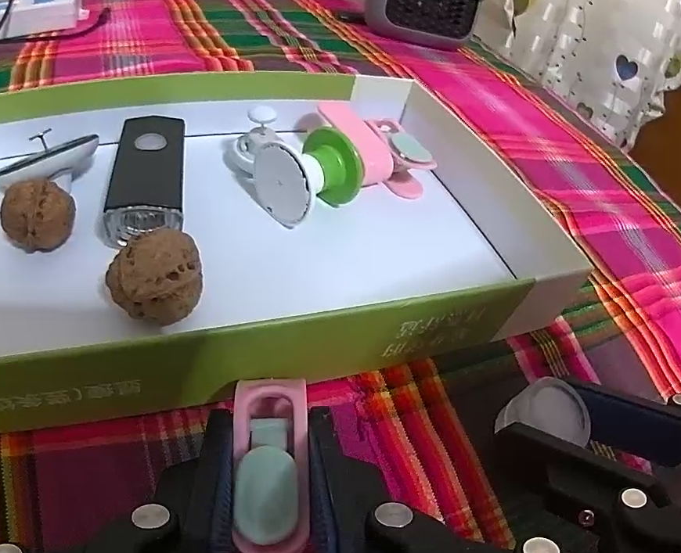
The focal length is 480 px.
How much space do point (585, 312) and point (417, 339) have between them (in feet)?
0.359

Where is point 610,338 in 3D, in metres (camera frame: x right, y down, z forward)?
(0.126, 0.026, 0.197)

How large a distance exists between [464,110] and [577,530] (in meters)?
0.285

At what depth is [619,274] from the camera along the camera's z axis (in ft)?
0.775

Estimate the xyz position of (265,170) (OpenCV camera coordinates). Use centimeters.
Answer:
(-2.9, -4.2, 18.4)

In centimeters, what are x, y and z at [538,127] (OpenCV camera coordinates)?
(16.2, -11.9, 35.5)

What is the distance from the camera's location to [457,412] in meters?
0.152

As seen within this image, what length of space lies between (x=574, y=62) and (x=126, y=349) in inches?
38.56

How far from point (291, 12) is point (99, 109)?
1.032 feet

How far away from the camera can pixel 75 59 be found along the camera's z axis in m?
0.267

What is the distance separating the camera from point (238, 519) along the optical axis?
0.098 m

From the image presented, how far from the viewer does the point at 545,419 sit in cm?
13.3

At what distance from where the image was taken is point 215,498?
0.267 ft

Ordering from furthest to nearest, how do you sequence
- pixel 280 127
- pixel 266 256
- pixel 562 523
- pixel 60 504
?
pixel 280 127 > pixel 266 256 > pixel 562 523 > pixel 60 504

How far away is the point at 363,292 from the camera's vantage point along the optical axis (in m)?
0.177

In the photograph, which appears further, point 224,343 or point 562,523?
point 562,523

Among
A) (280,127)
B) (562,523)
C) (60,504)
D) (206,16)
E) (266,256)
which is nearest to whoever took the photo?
(60,504)

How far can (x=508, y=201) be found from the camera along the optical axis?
8.00 inches

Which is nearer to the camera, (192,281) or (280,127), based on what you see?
(192,281)

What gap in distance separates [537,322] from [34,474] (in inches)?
7.09

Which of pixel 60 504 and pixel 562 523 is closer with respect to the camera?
pixel 60 504

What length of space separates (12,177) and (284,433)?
139 mm

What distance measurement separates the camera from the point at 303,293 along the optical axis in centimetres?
16.9
